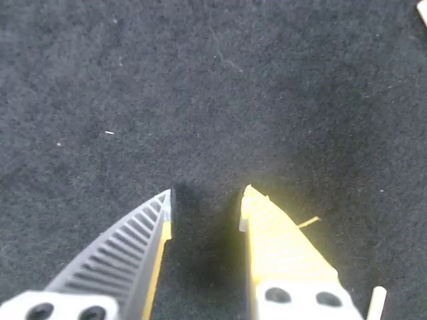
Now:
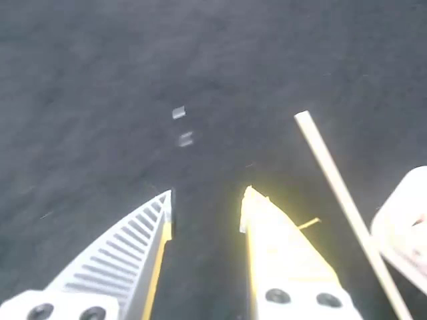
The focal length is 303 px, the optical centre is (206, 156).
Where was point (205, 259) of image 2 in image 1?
[307, 122]
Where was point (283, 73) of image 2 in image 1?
out of view
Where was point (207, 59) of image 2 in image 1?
out of view
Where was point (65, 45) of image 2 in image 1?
out of view
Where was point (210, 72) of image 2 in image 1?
out of view
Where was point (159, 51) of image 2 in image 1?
out of view
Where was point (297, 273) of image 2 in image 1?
on the gripper
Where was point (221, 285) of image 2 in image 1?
[317, 166]
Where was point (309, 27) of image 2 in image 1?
out of view
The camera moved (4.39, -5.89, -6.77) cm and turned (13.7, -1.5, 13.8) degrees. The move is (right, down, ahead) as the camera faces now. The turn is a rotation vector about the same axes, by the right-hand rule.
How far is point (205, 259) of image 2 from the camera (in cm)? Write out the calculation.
Match in image 1: (307, 122)
Lens distortion: small
With the camera's turn undone = (307, 122) rotated by (-13.7, 1.5, -13.8) degrees = (313, 170)
Disparity in x = 313 - 205 = 108 px
Pixels from centre = 313 - 206 = 107 px
Depth = (focal length * move right - pixels from centre * move ahead) / disparity = (303 * 4.39 - 107 * (-6.77)) / 108 = (1330.17 - (-724.39)) / 108 = 2054.56 / 108 = 19.0 cm
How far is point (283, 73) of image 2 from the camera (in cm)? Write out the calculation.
Match in image 1: out of view, so can't triangulate
Depth ≈ 20.3 cm
